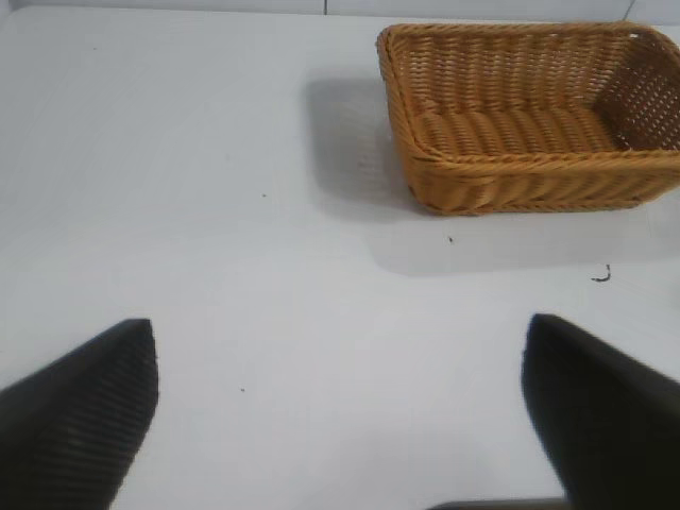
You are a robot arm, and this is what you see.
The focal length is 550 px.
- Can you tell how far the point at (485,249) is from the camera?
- 16.9 inches
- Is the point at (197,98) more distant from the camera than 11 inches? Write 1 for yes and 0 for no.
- 1
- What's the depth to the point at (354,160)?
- 18.9 inches
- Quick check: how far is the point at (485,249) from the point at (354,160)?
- 5.4 inches
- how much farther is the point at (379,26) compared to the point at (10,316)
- 10.0 inches
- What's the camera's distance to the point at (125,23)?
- 22.6 inches
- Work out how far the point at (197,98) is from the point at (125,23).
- 5.7 inches
